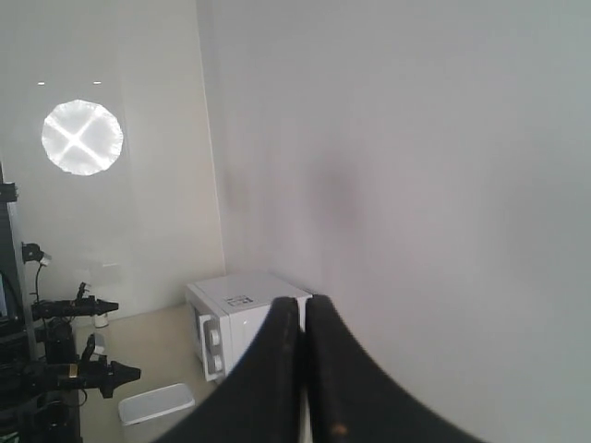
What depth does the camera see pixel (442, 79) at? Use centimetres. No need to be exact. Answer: ~84 centimetres
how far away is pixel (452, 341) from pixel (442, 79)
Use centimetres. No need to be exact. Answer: ~51 centimetres
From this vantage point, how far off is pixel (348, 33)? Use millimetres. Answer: ~1090 millimetres
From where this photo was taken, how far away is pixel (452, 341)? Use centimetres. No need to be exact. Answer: ~91 centimetres
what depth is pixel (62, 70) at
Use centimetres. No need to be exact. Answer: ~184 centimetres
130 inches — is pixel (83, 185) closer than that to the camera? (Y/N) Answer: Y
